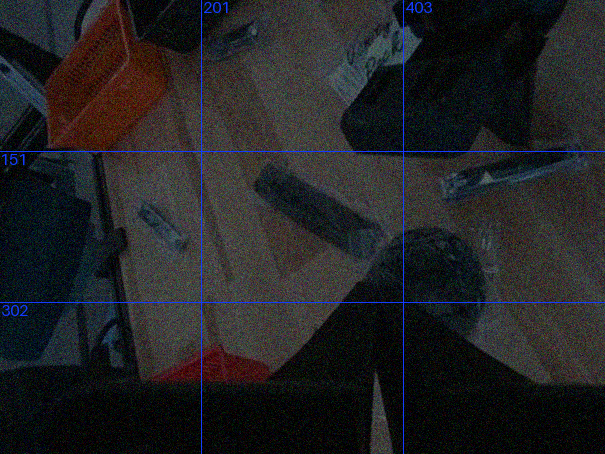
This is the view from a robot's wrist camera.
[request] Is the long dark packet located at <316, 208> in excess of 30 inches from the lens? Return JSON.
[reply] {"estimate": false}
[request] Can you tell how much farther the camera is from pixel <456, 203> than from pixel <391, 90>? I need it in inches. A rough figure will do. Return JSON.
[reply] {"estimate_in": 3}
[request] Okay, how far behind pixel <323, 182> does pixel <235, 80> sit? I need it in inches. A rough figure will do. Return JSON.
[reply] {"estimate_in": 4}
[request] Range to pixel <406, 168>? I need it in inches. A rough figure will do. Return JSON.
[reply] {"estimate_in": 11}
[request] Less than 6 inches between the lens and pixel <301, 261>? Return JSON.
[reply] {"estimate": false}
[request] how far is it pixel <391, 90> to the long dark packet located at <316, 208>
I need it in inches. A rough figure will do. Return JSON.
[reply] {"estimate_in": 6}
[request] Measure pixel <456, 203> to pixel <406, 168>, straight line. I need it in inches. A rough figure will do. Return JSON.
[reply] {"estimate_in": 2}
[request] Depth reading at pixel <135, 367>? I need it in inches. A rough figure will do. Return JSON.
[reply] {"estimate_in": 16}
